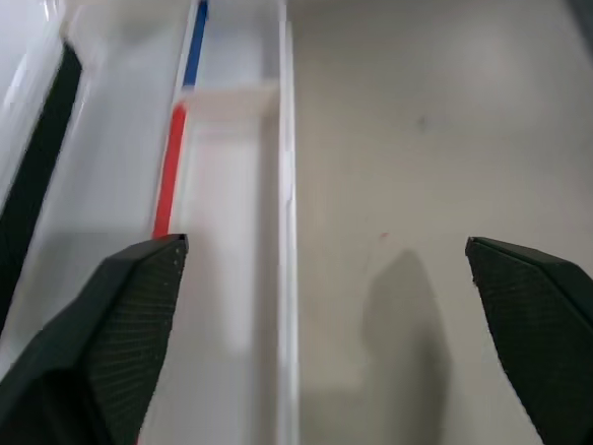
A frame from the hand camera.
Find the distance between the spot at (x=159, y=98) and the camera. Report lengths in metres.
0.15 m

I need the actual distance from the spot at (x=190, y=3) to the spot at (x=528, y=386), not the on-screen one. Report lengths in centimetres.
18 cm

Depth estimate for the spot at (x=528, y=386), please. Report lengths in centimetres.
8 cm

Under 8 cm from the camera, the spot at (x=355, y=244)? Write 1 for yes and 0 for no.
0

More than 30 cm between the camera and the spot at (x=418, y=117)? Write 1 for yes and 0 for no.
0

